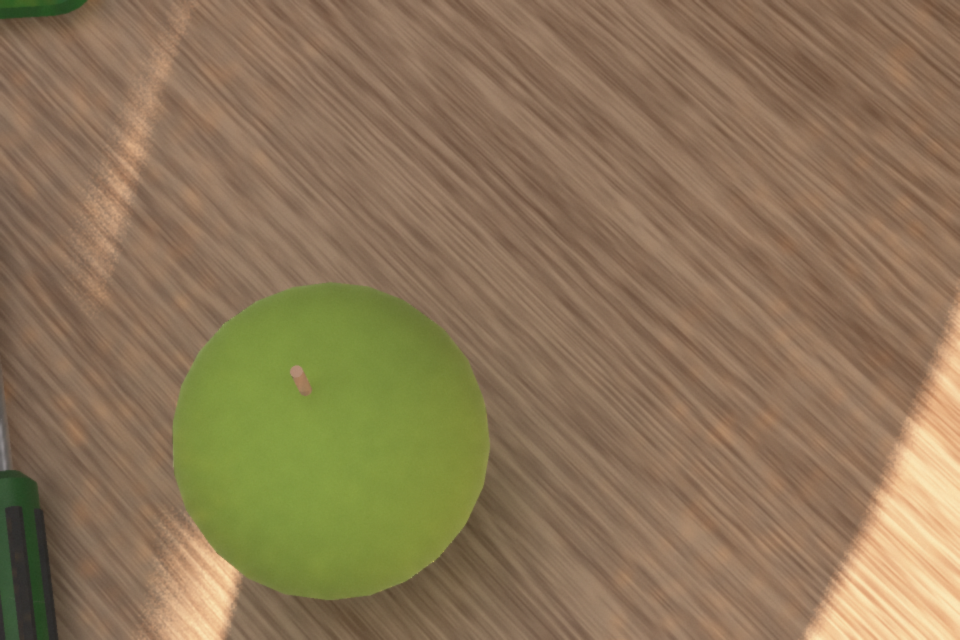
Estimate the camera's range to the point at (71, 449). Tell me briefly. 48 cm.
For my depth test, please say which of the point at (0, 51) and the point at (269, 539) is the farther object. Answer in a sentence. The point at (0, 51) is farther.
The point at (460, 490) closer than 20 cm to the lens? no
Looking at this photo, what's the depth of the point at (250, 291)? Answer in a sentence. It's roughly 49 cm from the lens.
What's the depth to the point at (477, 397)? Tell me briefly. About 43 cm.
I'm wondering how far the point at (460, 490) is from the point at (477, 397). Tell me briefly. Best guess: 2 cm.
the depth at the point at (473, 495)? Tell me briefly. About 43 cm from the camera.
